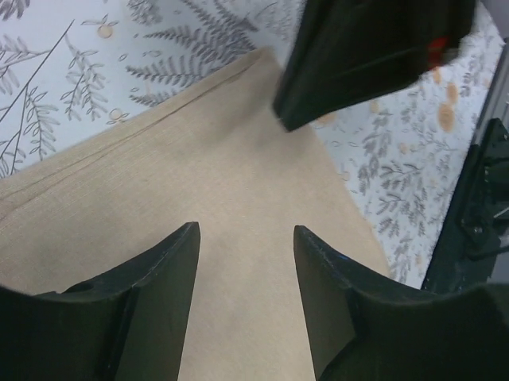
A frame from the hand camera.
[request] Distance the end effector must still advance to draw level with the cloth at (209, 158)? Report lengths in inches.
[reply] Still 3.6 inches.
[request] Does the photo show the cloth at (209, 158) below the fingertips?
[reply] No.
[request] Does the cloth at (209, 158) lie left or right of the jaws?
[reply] From what I can see, left.
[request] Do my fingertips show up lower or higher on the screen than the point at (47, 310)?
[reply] The fingertips are higher in the image.
